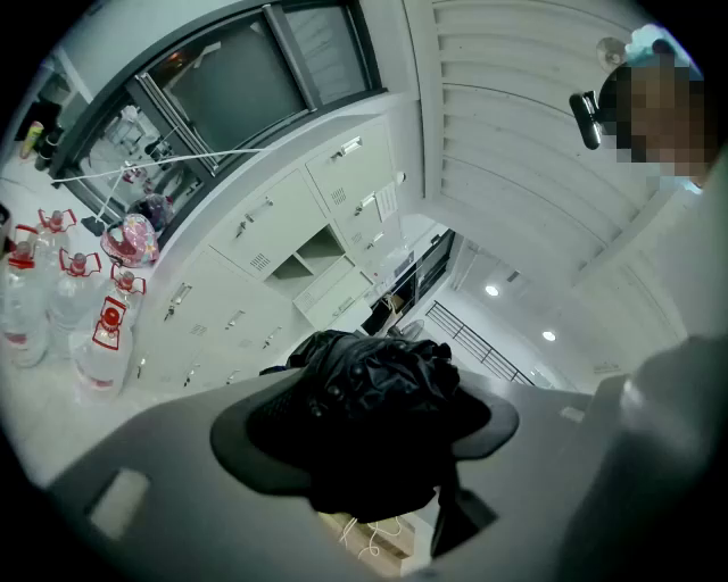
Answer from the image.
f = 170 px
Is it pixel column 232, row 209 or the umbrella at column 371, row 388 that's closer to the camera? umbrella at column 371, row 388
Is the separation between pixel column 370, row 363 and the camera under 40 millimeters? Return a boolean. False
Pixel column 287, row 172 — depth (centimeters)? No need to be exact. 50
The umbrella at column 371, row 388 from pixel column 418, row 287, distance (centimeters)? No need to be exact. 477
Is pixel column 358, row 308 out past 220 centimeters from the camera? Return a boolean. False
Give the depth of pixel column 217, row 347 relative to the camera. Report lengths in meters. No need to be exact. 0.71
